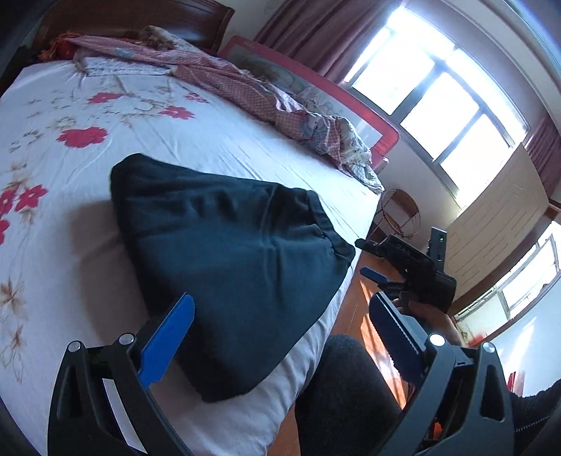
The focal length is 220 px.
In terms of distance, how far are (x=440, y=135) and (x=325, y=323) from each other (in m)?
2.260

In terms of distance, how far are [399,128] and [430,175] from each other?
56.0cm

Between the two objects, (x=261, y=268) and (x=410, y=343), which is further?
(x=261, y=268)

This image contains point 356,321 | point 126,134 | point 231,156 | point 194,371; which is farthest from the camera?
point 356,321

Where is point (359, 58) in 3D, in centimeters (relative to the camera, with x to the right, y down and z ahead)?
(79.0, -174.8, 149.0)

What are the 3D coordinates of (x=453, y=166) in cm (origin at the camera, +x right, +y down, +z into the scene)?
(175.7, -70.8, 157.8)

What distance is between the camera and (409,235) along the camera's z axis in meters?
1.922

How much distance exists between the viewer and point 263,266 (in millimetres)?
229

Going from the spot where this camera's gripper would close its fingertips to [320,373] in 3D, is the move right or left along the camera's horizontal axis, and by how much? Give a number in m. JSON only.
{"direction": "right", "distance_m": 0.059}

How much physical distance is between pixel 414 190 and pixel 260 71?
185.0cm

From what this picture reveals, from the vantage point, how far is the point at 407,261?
24.7 centimetres

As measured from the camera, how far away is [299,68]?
1.309 meters

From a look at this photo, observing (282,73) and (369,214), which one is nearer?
(369,214)

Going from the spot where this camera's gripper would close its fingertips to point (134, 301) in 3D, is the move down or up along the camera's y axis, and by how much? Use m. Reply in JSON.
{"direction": "down", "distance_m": 0.030}

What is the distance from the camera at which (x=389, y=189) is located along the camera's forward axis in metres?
1.949

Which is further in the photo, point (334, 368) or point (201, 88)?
point (201, 88)

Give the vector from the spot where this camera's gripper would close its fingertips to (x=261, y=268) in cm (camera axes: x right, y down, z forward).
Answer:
(-1.9, -0.1, 9.5)

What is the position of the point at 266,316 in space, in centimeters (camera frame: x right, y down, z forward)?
(-1.2, 7.6, 19.5)

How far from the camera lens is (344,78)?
1.663 m

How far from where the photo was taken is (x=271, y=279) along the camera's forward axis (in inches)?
8.83

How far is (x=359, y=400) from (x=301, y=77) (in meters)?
1.825

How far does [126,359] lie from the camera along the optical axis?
0.052 m

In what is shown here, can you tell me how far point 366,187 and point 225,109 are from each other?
0.781 metres

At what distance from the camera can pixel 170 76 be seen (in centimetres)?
71.9

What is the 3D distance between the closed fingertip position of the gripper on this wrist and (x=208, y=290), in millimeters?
78

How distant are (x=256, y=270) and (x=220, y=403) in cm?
14.5

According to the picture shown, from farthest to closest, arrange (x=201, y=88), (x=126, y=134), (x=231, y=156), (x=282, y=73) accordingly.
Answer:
(x=282, y=73) → (x=201, y=88) → (x=231, y=156) → (x=126, y=134)
